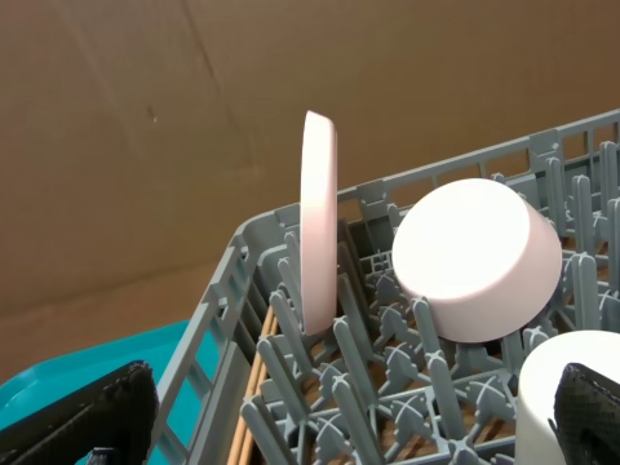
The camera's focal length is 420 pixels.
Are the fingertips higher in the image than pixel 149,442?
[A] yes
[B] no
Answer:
[A] yes
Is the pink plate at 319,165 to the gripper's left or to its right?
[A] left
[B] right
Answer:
[A] left
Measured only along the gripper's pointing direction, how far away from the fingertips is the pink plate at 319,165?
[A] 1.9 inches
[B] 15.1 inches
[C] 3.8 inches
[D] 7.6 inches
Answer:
[D] 7.6 inches
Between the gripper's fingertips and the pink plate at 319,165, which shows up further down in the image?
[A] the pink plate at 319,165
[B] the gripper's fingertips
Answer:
[B] the gripper's fingertips
